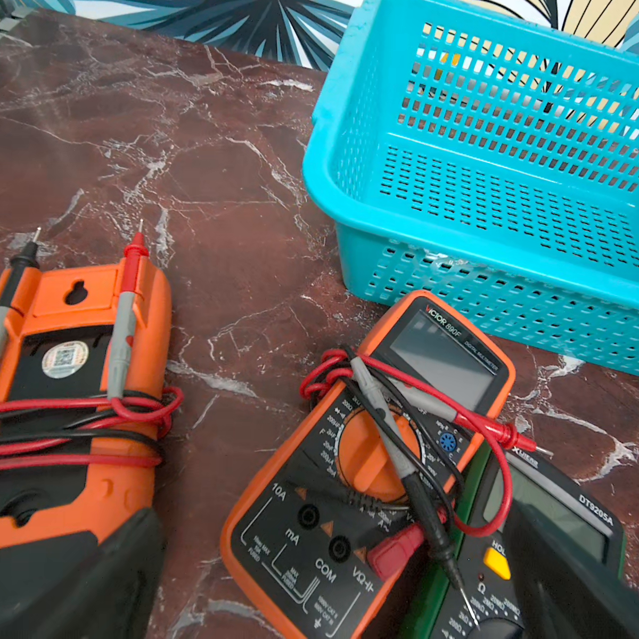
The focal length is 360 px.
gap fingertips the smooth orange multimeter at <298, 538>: 8.0 cm
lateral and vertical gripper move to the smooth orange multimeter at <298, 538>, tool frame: 1.6 cm left, then 6.7 cm down
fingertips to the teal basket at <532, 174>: 20.3 cm right, then 4.5 cm up, then 32.6 cm forward
